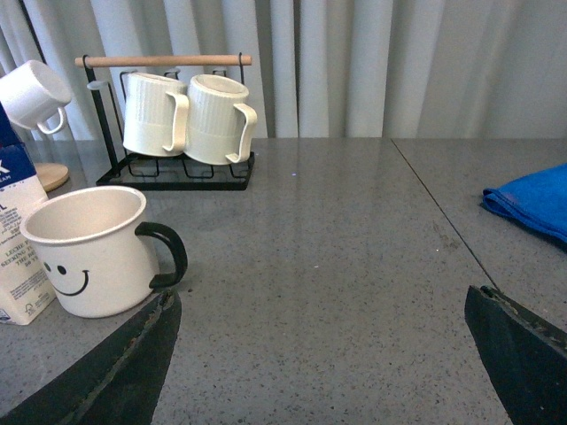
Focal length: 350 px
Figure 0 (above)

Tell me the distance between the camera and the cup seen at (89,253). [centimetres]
26.4 cm.
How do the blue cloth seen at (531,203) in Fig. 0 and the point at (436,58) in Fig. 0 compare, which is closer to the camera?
The blue cloth seen at (531,203) in Fig. 0.
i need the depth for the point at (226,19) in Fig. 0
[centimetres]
63.8 cm.
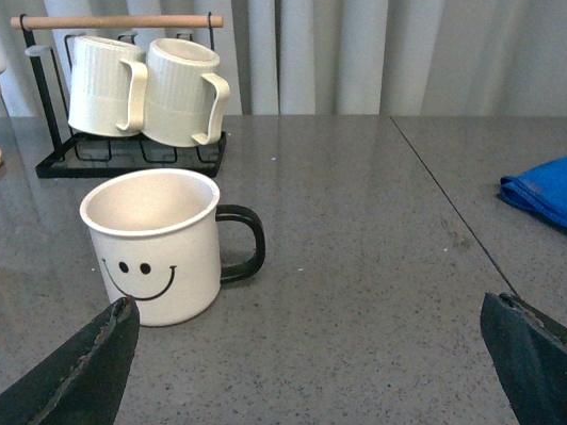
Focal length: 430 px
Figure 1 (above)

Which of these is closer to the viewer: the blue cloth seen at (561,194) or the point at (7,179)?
The blue cloth seen at (561,194).
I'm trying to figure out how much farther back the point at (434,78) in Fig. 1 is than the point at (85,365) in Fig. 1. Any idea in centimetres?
65.2 cm.
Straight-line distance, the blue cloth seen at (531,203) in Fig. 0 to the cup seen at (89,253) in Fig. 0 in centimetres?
47.9 cm.
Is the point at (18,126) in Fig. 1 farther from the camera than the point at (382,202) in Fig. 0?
Yes.
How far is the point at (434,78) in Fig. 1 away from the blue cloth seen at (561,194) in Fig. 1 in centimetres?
35.4 cm.
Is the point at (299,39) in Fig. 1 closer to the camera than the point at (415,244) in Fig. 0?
No.
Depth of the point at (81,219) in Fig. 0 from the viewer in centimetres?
32.8 cm.
